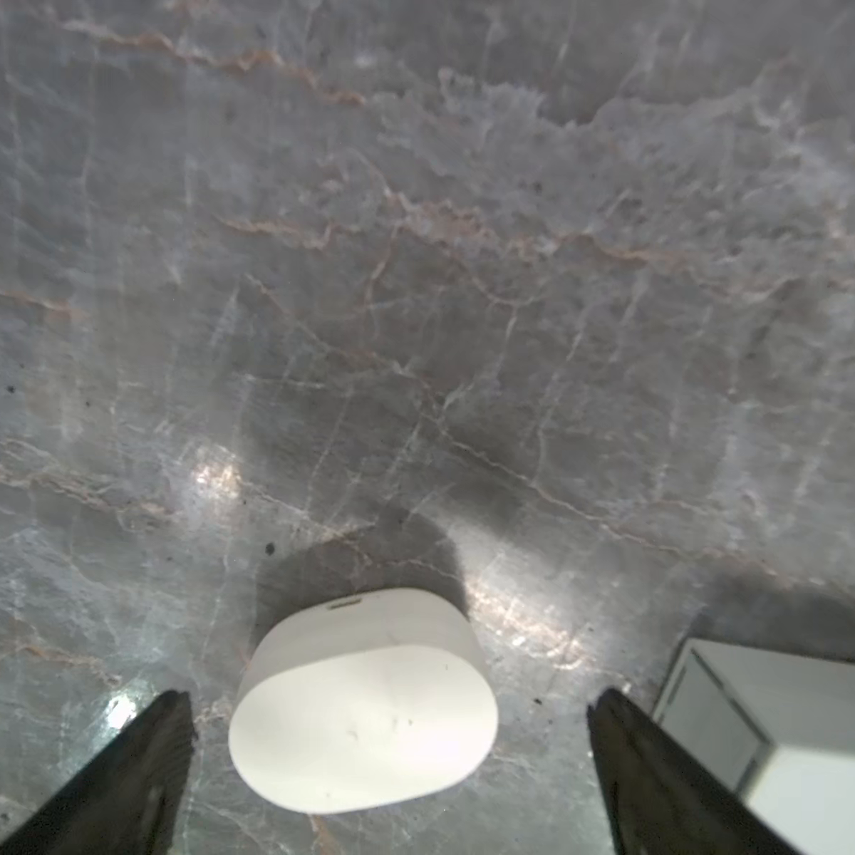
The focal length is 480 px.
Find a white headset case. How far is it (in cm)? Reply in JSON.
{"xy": [362, 729], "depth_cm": 10.3}
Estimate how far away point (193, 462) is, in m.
0.11
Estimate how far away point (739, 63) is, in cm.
8.9
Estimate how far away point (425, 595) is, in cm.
11.7
